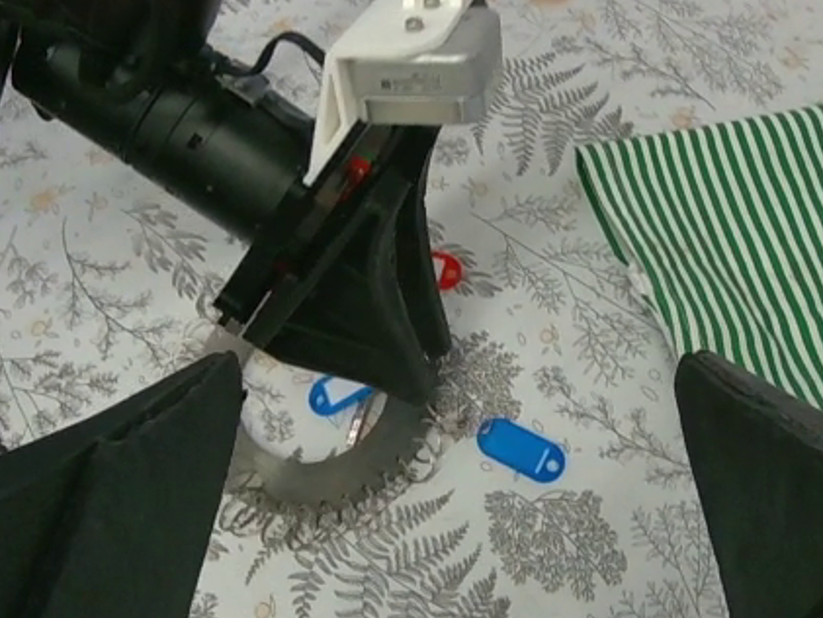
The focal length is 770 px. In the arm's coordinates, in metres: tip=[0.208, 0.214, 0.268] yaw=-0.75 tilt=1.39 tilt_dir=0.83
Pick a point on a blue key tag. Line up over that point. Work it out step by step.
Blue key tag: at (507, 442)
Where the gripper would land: (504, 567)
Error right in the picture ~ 0.004 m
Error up in the picture ~ 0.062 m
Picture right, in the arm's axes = (cos(yaw), sin(yaw)) = (cos(-0.75), sin(-0.75)) = (0.732, -0.682)
Picture up, in the arm's axes = (-sin(yaw), cos(yaw)) = (0.682, 0.732)
Move = error right * picture right + error up * picture up = 0.004 * (0.732, -0.682) + 0.062 * (0.682, 0.732) = (0.045, 0.043) m
Goal = tip + move = (0.208, 0.214) + (0.045, 0.043) = (0.253, 0.257) m
Distance to move = sqrt(0.045**2 + 0.043**2) = 0.062 m
Lined up before the move (within 0.02 m)? 0.062 >= 0.02, so no
